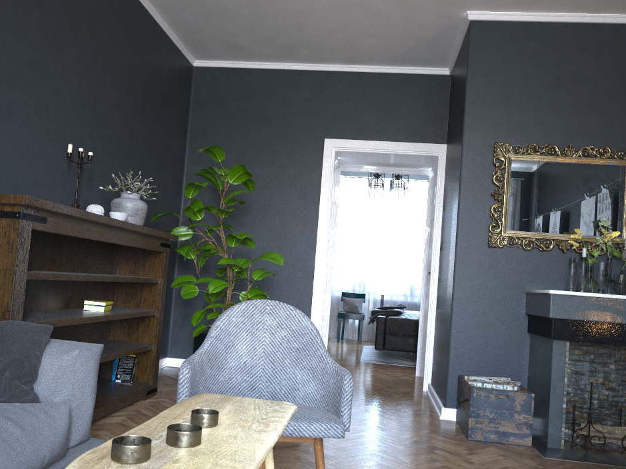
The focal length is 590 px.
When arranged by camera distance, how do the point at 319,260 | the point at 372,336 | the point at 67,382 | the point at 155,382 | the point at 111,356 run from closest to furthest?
the point at 67,382
the point at 111,356
the point at 155,382
the point at 319,260
the point at 372,336

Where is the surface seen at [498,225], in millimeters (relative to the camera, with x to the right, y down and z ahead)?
(1341, -64, 4303)

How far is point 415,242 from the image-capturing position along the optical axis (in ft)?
32.7

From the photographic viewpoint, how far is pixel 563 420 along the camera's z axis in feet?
11.9

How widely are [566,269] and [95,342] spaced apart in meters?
3.35

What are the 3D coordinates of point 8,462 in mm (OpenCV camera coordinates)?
(-859, 642, 1639)

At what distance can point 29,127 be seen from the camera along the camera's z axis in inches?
127

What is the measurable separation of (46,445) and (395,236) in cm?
850

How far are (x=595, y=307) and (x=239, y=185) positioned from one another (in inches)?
132

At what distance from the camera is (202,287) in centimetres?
567

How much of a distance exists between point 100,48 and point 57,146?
865 mm

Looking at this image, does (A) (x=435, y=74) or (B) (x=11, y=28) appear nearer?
(B) (x=11, y=28)

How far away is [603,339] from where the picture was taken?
142 inches

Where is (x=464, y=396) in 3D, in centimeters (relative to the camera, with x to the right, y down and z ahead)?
(100, 107, 390)

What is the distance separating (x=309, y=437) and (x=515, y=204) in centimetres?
272

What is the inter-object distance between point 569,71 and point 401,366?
12.7ft

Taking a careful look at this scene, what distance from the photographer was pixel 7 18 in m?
3.00

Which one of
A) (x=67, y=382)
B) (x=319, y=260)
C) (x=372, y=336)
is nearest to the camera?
(x=67, y=382)

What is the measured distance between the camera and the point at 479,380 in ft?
12.9

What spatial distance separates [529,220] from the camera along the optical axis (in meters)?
4.28

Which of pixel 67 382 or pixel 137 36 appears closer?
pixel 67 382

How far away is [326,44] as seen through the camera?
207 inches

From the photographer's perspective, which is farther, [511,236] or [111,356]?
[511,236]
